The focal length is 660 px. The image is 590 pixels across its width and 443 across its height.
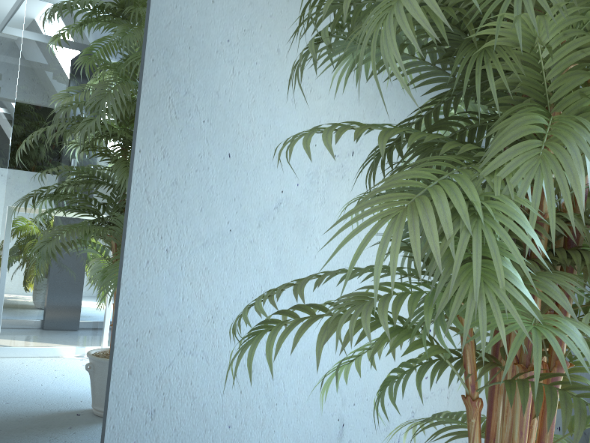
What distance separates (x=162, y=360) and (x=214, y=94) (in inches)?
31.0

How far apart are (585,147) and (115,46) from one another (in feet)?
4.43

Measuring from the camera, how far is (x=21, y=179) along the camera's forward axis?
1.70 metres

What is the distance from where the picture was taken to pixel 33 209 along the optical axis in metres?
1.72

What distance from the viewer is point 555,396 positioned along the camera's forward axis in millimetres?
961

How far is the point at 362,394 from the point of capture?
2.29 metres

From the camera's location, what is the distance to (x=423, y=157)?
1255 millimetres

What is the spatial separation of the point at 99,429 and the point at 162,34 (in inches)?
43.8

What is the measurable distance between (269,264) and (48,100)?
80 cm

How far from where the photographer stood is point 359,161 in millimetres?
2248

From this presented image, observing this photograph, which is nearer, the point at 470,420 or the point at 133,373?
the point at 470,420

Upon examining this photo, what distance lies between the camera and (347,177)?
222cm

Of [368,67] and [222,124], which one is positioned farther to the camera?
[222,124]

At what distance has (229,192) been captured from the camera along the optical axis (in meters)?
2.00

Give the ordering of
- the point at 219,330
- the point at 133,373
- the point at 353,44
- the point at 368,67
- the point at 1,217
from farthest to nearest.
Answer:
the point at 219,330, the point at 133,373, the point at 1,217, the point at 368,67, the point at 353,44

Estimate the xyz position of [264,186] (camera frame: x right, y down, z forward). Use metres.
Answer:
(-0.09, -0.11, 2.06)

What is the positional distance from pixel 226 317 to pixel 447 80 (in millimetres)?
1057

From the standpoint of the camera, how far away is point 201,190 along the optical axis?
1.95 m

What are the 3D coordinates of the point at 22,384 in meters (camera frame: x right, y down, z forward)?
(-0.71, 0.42, 1.72)

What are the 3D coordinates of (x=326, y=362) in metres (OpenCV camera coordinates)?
(0.11, 0.47, 2.21)

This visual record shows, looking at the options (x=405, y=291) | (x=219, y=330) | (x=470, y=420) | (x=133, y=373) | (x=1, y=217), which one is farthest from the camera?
(x=219, y=330)

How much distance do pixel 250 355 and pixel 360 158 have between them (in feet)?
4.30

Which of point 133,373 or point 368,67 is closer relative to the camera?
point 368,67
